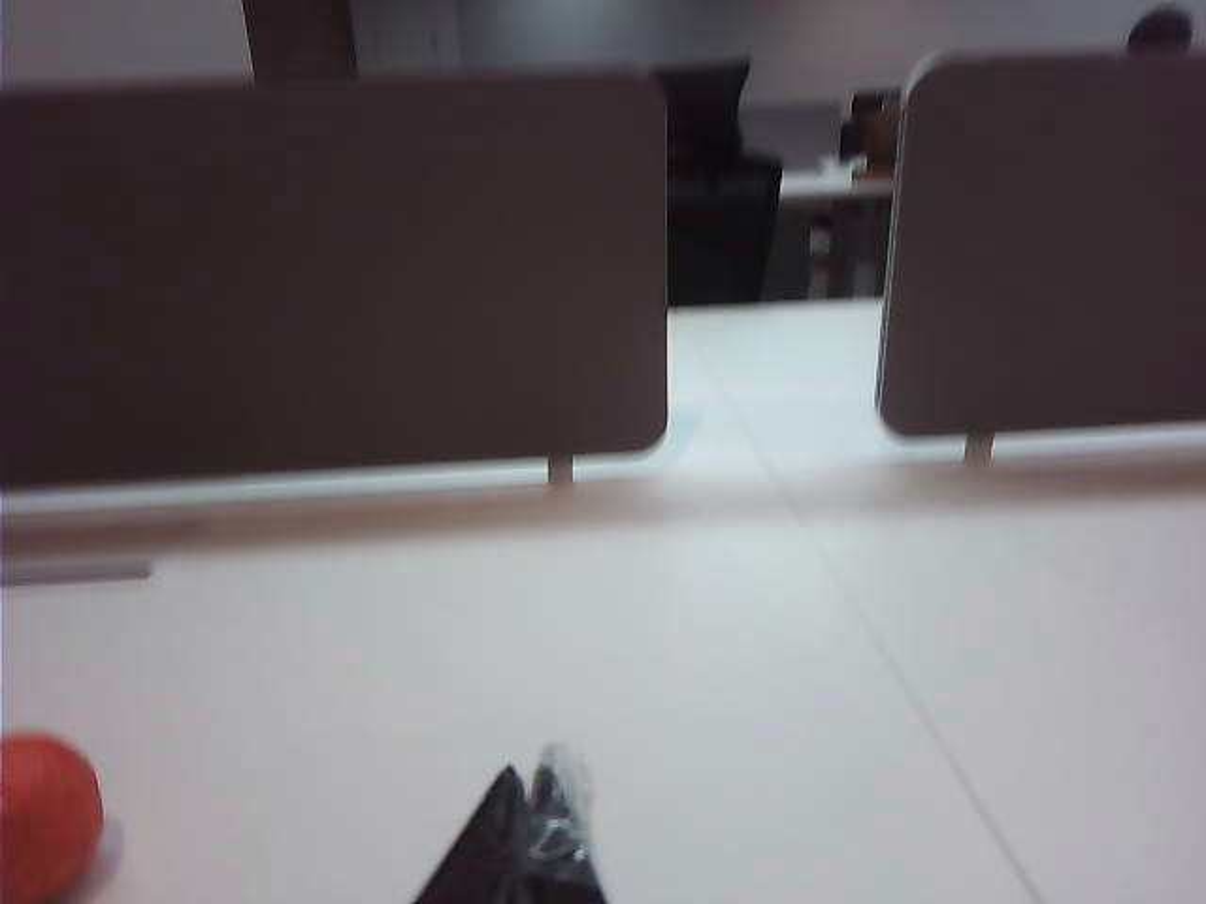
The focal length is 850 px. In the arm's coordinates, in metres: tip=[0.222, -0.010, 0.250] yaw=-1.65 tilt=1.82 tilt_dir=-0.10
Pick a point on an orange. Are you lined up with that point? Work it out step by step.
Orange: pixel (46, 816)
Going straight down, the gripper lands: below the picture
Error right in the picture ≈ -0.244 m
Error up in the picture ≈ 0.216 m
Picture right, in the arm's axes = (cos(yaw), sin(yaw)) = (cos(-1.65), sin(-1.65)) = (-0.079, -0.997)
Picture up, in the arm's axes = (-sin(yaw), cos(yaw)) = (0.997, -0.079)
Move = error right · picture right + error up · picture up = -0.244 · (-0.079, -0.997) + 0.216 · (0.997, -0.079) = (0.235, 0.226) m
Goal = tip + move = (0.222, -0.010) + (0.235, 0.226) = (0.457, 0.216) m
Distance to move = √(0.235² + 0.226²) = 0.326 m
Lined up (within 0.02 m)? 0.326 ≥ 0.02, so no
